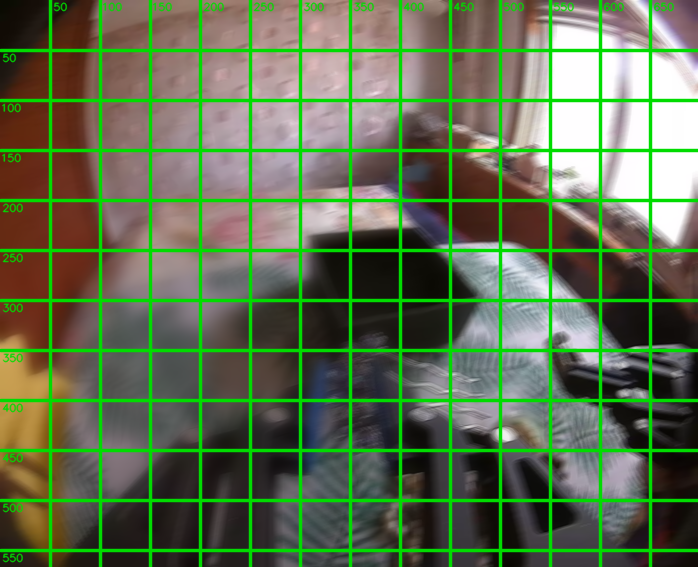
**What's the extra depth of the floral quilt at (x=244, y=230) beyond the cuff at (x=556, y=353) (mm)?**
796 mm.

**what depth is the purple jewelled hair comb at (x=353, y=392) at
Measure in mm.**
118 mm.

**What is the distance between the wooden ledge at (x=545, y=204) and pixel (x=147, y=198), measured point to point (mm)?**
2504 mm.

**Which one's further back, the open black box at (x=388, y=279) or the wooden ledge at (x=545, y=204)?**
The wooden ledge.

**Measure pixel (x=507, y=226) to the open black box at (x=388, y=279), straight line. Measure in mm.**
1354 mm.

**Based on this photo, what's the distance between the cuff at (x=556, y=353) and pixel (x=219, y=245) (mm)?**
944 mm.

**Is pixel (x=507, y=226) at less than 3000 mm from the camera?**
Yes.

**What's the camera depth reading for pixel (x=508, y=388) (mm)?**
207 mm.

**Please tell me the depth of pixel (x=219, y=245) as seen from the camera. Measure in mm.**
844 mm.

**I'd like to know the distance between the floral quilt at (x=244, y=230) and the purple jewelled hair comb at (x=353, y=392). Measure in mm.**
960 mm.

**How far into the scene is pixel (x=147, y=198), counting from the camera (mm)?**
1461 mm.

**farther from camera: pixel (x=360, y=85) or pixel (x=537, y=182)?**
Pixel (x=360, y=85).

